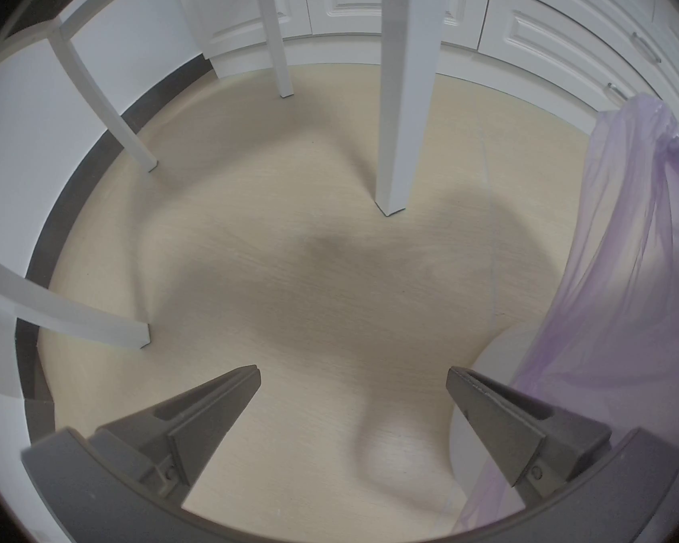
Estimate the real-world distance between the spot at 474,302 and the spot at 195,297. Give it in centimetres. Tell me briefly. Looks like 28.8 cm.
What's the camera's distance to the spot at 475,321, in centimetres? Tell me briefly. 16.4 cm.
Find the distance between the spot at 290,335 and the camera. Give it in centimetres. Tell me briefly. Depth: 18.0 cm.
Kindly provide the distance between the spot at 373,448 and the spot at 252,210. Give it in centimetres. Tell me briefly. The distance is about 27.6 cm.
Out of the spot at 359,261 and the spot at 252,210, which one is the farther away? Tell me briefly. The farther one is the spot at 252,210.
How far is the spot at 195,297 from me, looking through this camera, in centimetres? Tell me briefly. I'd say 20.4 cm.
